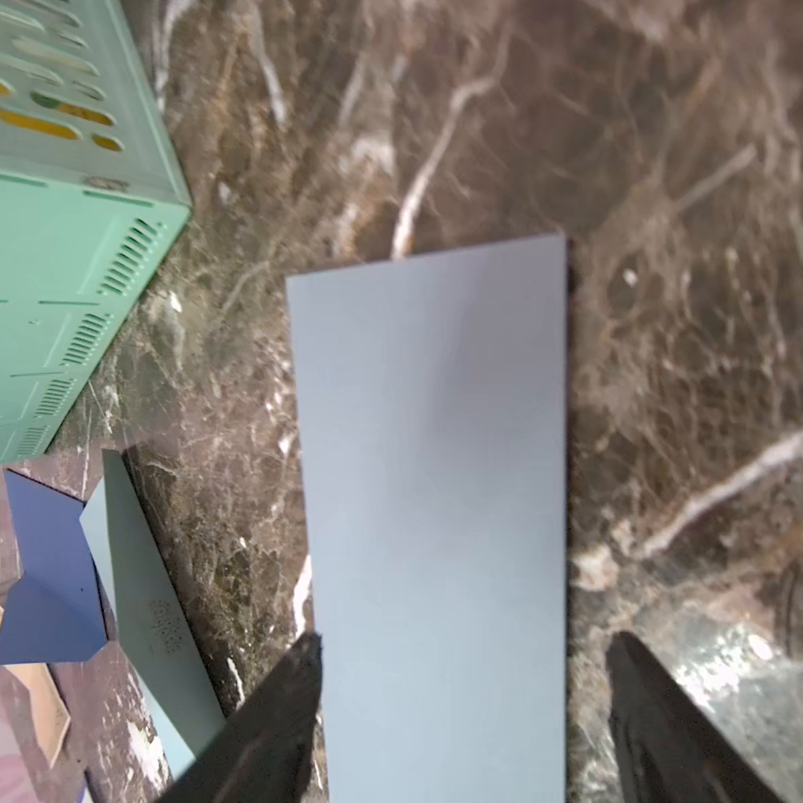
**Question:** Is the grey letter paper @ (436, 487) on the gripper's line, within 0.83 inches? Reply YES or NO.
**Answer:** YES

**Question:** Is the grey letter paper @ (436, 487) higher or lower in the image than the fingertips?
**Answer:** higher

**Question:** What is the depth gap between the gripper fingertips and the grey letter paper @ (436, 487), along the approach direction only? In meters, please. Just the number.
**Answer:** 0.061

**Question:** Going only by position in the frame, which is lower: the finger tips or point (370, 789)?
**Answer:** point (370, 789)

